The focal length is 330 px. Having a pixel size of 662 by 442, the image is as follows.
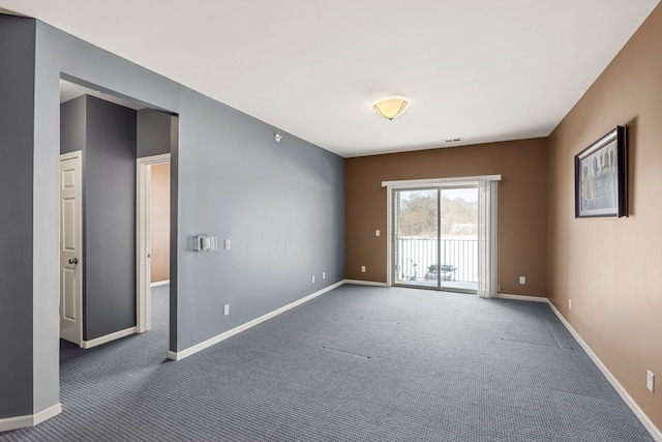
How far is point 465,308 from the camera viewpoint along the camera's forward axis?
495 cm

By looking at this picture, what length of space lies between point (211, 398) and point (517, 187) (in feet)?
17.7

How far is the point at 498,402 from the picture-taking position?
2412 mm

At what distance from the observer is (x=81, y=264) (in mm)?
3539

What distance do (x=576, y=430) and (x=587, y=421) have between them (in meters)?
0.16

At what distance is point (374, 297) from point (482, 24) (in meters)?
4.33

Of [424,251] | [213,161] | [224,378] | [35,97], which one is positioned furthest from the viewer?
[424,251]

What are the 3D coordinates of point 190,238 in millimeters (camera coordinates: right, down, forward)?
(-1425, 179, 3312)

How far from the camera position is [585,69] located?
2.91m

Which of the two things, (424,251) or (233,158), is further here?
(424,251)

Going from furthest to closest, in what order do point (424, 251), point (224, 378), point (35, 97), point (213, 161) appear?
point (424, 251)
point (213, 161)
point (224, 378)
point (35, 97)

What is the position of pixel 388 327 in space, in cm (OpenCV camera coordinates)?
(72, 134, 410)

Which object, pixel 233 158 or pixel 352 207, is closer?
pixel 233 158

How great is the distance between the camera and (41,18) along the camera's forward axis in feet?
7.12

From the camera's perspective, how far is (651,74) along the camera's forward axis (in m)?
2.11

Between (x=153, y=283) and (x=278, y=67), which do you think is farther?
(x=153, y=283)

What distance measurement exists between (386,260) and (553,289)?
9.19ft

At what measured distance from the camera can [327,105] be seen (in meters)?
3.80

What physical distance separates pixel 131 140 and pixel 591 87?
5.06 meters

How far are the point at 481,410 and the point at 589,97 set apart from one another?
317 centimetres

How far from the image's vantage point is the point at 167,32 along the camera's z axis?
2352mm

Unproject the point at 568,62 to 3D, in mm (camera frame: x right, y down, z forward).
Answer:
(2027, -1351, 2781)

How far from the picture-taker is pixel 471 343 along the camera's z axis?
3586 millimetres
